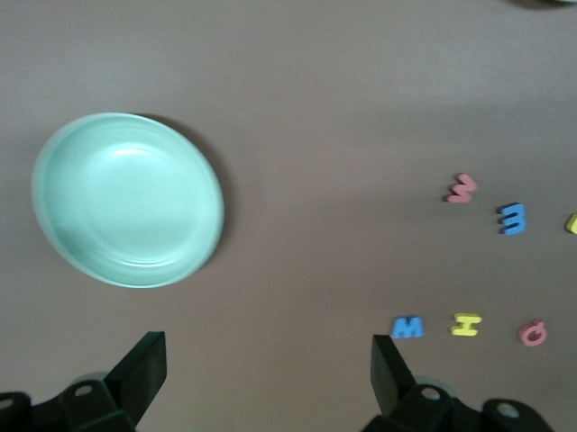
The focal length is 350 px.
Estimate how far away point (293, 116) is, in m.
0.377
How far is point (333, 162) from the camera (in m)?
0.395
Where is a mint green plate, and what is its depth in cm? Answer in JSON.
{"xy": [127, 195], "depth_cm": 39.7}
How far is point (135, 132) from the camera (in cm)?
37.3
